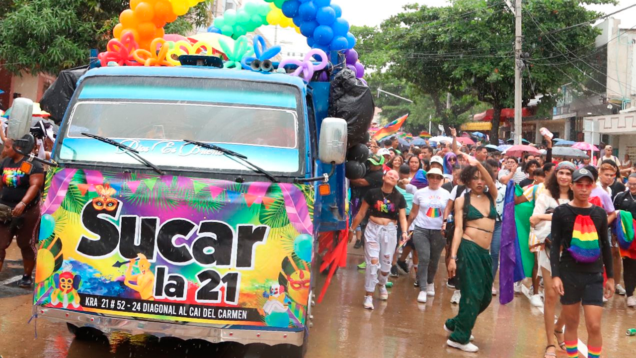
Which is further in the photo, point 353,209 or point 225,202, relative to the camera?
point 353,209

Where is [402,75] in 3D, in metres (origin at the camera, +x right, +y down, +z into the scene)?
(4.19, -5.16, 35.06)

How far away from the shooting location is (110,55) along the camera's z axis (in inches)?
275

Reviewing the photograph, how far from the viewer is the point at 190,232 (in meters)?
5.16

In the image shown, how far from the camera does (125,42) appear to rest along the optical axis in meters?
7.17

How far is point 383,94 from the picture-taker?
72812 mm

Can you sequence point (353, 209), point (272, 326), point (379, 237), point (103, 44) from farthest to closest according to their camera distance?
point (103, 44)
point (353, 209)
point (379, 237)
point (272, 326)

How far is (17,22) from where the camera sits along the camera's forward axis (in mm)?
13711

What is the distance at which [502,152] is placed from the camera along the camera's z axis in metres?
24.0

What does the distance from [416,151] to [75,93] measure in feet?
33.7

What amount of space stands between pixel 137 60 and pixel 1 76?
1516cm

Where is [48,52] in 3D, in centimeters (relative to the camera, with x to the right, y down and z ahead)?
(-533, -250, 1394)

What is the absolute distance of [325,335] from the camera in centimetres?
721

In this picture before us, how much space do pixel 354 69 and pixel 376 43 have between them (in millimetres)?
29903

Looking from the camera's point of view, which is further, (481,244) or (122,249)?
(481,244)

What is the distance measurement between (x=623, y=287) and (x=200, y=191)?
8102 mm

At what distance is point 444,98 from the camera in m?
53.2

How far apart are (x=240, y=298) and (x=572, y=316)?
2941 mm

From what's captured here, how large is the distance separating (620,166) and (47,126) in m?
12.8

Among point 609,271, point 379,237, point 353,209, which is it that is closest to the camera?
point 609,271

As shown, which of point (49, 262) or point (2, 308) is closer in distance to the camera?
point (49, 262)

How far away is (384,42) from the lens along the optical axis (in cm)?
3644

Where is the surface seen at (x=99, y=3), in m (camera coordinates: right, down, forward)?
(-4.51, -3.61, 14.51)
